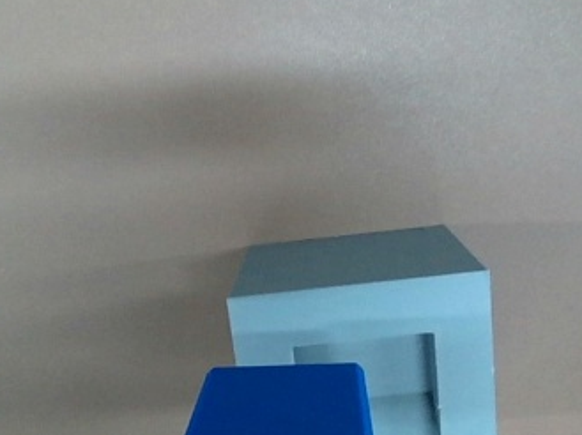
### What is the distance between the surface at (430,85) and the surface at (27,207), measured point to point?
18 centimetres

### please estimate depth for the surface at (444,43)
29 centimetres

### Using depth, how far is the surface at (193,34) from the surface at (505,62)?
13 centimetres

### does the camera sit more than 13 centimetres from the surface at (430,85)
yes

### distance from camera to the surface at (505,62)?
29 centimetres

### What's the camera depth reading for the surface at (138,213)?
31 centimetres

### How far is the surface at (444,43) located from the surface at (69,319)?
21 centimetres

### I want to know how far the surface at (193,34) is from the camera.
29 centimetres

